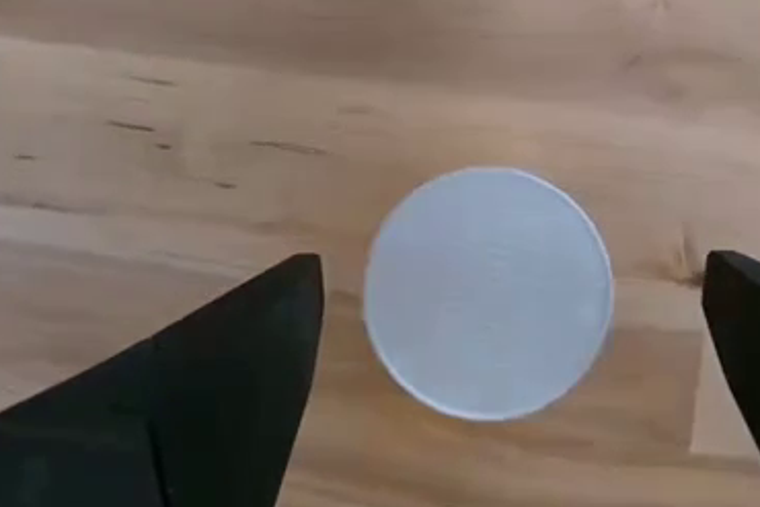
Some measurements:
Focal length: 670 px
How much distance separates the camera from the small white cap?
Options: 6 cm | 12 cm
12 cm
